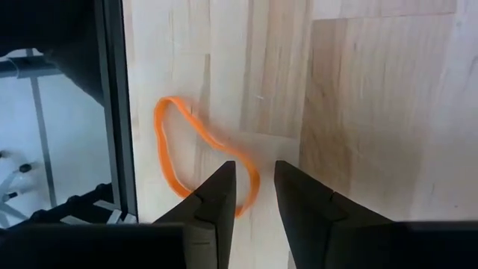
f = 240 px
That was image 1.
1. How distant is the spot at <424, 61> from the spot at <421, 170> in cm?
3.9 centimetres
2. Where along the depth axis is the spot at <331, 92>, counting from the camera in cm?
9.5 centimetres
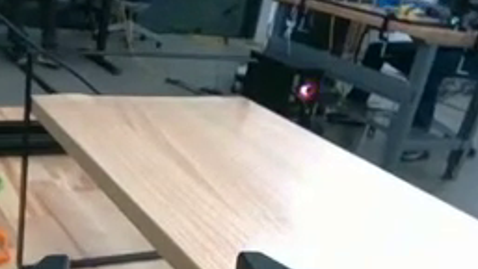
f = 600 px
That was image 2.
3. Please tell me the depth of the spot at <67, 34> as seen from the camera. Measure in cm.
418.8 centimetres
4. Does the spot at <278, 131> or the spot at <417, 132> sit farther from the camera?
the spot at <417, 132>
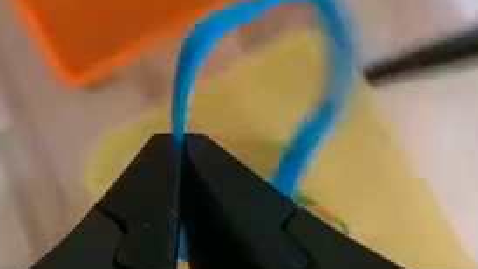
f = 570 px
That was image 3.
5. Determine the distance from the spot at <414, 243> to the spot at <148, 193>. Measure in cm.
22.7 centimetres
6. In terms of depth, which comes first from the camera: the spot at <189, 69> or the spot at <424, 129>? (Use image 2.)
the spot at <424, 129>
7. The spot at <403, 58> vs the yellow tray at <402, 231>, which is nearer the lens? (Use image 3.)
the yellow tray at <402, 231>
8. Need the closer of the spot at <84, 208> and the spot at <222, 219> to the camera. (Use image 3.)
the spot at <222, 219>
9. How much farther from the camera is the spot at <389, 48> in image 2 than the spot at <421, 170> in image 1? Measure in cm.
325.3 centimetres
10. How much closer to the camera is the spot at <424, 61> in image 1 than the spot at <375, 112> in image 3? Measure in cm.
24.9 centimetres
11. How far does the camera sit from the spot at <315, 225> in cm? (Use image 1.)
6.7 centimetres
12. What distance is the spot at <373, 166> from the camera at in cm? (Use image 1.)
9.4 centimetres
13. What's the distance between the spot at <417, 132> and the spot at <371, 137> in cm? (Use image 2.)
23.8 centimetres
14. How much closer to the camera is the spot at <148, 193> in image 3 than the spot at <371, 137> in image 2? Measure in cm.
357.2 centimetres
